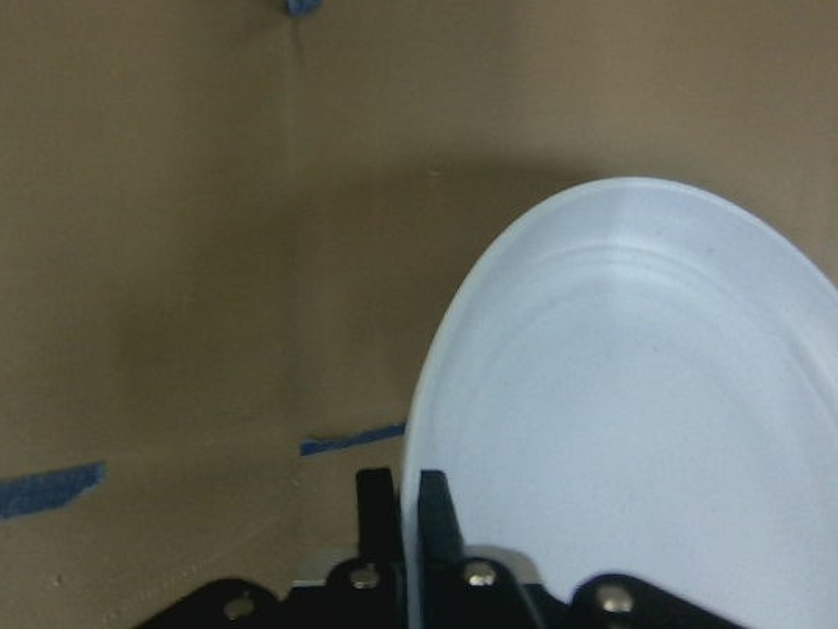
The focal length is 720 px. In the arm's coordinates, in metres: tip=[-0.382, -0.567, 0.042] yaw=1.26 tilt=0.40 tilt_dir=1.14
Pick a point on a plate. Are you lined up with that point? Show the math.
Plate: at (624, 409)
Where the gripper would land: (323, 439)
Offset right in the picture ≈ 0.087 m
Offset up in the picture ≈ 0.002 m
Picture right, in the arm's axes = (cos(yaw), sin(yaw)) = (cos(1.26), sin(1.26)) = (0.306, 0.952)
Picture up, in the arm's axes = (-sin(yaw), cos(yaw)) = (-0.952, 0.306)
Move = offset right × picture right + offset up × picture up = 0.087 × (0.306, 0.952) + 0.002 × (-0.952, 0.306) = (0.025, 0.083) m
New position = tip + move = (-0.382, -0.567) + (0.025, 0.083) = (-0.357, -0.484) m
Length of the move = √(0.025² + 0.083²) = 0.087 m
Lined up (within 0.02 m)? 0.087 ≥ 0.02, so no
